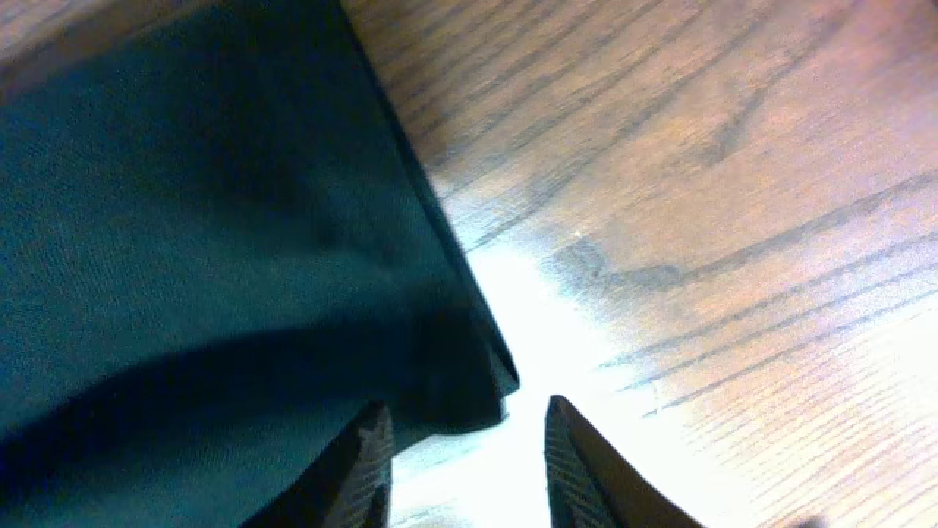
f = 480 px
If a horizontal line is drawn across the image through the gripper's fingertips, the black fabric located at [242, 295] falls above it.
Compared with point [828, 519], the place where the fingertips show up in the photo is higher.
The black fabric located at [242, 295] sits 8 centimetres from the gripper's fingertips.
